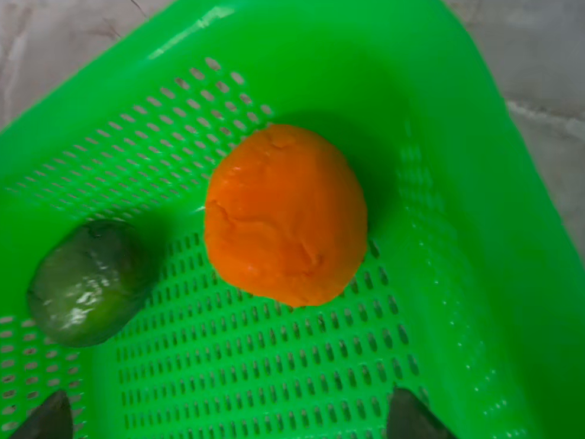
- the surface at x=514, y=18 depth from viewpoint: 18.2 centimetres.
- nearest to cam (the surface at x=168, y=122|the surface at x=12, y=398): The surface at x=168, y=122.
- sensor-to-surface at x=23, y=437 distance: 7.3 centimetres.
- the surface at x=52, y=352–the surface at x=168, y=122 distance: 15.0 centimetres.
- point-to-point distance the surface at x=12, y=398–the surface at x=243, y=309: 12.9 centimetres.
